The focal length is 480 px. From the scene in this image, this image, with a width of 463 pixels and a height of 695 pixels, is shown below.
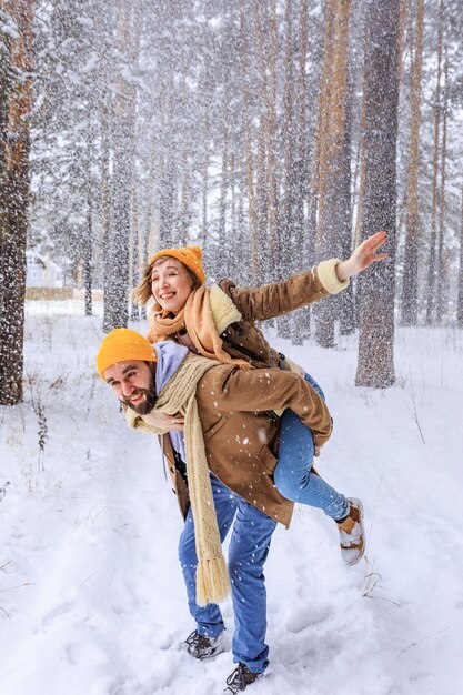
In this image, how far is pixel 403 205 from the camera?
19672 mm

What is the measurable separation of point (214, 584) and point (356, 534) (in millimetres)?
999

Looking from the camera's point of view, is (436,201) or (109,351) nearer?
(109,351)

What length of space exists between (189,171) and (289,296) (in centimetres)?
2100

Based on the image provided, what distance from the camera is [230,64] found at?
18.7 metres

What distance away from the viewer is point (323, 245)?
12.9 metres

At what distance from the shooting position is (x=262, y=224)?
1983 centimetres

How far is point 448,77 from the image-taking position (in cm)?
1803

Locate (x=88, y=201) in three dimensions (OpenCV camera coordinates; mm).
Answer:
(-4532, -4620, 15047)

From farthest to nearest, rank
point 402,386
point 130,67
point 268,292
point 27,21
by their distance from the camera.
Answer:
point 130,67 → point 402,386 → point 27,21 → point 268,292

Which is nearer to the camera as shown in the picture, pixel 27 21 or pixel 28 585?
pixel 28 585

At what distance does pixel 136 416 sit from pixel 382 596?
2067mm

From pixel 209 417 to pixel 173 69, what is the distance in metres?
19.9

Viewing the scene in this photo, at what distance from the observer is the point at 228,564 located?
94.3 inches

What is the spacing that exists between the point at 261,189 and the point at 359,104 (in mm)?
4583

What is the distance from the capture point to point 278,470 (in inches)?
88.8

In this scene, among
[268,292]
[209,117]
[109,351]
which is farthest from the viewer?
[209,117]

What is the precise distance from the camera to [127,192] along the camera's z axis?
12562mm

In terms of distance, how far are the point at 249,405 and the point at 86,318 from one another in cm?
1974

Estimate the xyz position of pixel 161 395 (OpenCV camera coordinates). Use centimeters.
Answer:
(-31, 22, 212)

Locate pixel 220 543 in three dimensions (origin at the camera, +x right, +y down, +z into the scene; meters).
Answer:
(-0.05, 0.94, 2.29)

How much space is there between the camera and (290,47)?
572 inches

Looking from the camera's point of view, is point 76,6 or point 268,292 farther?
point 76,6
